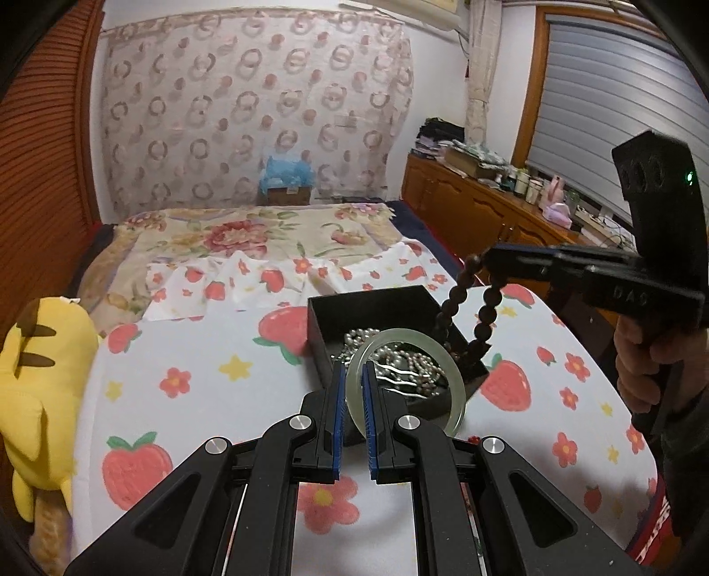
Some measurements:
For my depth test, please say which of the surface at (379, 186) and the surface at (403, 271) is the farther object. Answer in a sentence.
Looking at the surface at (379, 186) and the surface at (403, 271), the one further back is the surface at (379, 186).
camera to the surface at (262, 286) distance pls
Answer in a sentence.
The depth at the surface at (262, 286) is 0.75 m.
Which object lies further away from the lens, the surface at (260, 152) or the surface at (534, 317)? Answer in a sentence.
Out of the surface at (260, 152) and the surface at (534, 317), the one further from the camera is the surface at (260, 152).
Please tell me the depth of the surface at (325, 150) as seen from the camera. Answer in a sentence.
From the look of it, the surface at (325, 150) is 1.79 m from the camera.
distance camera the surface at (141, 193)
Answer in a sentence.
The distance between the camera and the surface at (141, 193) comes out to 1.41 m.
